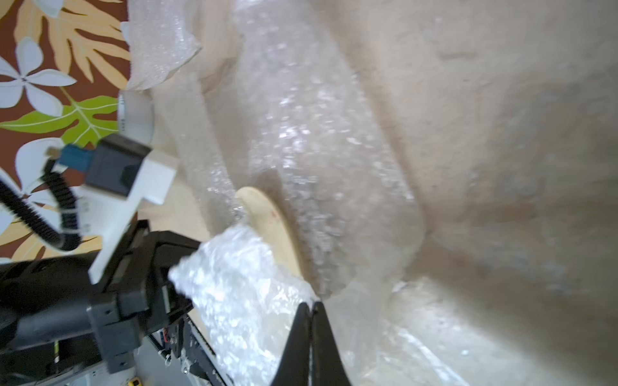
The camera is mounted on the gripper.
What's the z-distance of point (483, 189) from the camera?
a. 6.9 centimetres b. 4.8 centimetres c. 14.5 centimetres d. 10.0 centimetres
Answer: d. 10.0 centimetres
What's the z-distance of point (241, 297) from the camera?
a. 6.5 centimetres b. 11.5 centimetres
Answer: b. 11.5 centimetres
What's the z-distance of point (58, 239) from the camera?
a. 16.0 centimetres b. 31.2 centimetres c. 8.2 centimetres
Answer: a. 16.0 centimetres
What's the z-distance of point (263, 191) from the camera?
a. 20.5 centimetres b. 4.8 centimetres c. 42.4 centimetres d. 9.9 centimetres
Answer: a. 20.5 centimetres
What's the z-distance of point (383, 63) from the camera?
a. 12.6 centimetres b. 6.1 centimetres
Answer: a. 12.6 centimetres
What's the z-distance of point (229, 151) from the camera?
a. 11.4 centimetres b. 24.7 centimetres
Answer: b. 24.7 centimetres
